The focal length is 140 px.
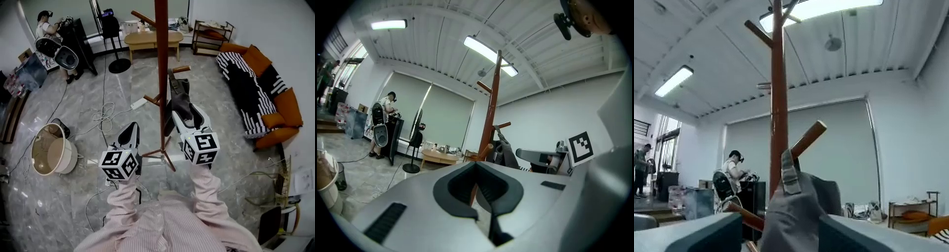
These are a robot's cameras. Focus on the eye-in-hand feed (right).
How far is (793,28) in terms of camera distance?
5.368 ft

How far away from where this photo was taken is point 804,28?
5.378ft

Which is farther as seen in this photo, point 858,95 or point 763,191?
point 858,95

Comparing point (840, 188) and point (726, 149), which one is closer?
point (840, 188)

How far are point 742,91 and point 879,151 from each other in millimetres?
2851

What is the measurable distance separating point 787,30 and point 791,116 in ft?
5.49

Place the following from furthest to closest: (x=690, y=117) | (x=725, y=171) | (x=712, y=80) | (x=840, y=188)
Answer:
(x=690, y=117) → (x=712, y=80) → (x=840, y=188) → (x=725, y=171)

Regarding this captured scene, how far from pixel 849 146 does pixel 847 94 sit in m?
0.94

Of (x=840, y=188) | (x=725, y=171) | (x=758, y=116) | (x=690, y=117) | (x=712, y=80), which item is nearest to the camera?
(x=725, y=171)

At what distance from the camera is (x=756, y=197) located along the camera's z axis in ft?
6.37

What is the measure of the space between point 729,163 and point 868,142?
2.40 m

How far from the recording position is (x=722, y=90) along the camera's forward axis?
2.78m

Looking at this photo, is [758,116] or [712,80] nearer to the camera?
[712,80]

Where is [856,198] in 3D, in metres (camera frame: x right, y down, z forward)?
(1.104, 1.172, 2.014)

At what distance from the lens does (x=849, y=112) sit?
2556 millimetres

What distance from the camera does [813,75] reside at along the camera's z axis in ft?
8.31

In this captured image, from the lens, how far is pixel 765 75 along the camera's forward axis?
2.47 meters

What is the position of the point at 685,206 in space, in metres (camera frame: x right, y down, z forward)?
(-2.501, 1.832, 2.381)

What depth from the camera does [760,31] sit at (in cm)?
30.0

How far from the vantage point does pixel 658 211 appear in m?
1.98

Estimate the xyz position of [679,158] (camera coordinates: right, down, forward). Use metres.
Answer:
(-3.787, 0.971, 3.750)

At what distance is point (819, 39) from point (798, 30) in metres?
0.32

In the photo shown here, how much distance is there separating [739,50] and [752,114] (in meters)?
1.51
